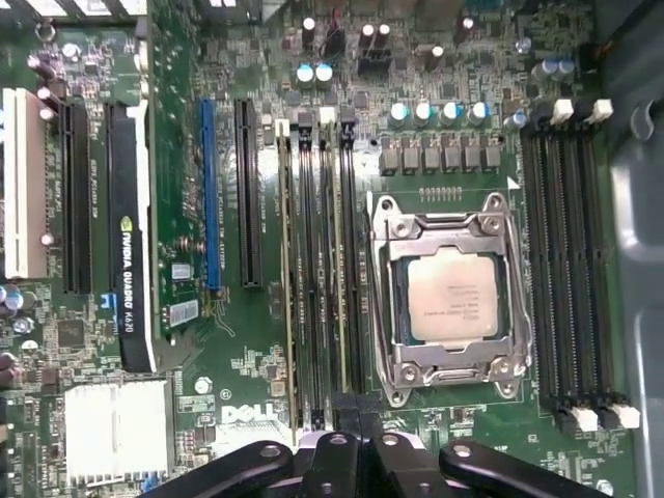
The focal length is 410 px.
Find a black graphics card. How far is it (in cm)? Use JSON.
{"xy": [130, 250], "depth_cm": 12.9}
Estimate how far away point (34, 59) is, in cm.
18.7
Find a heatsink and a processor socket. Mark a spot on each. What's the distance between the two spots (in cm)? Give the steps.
Heatsink: at (115, 425), depth ≈ 18.2 cm
Processor socket: at (448, 294), depth ≈ 19.7 cm
Difference in the image plane ≈ 16.3 cm
Depth difference = 19.7 − 18.2 = 1.5 cm
Distance = √(difference in the image plane² + depth difference²) = √(16.3² + 1.5²) = 16.4 cm
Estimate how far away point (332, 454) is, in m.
0.11
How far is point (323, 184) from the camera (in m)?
0.20
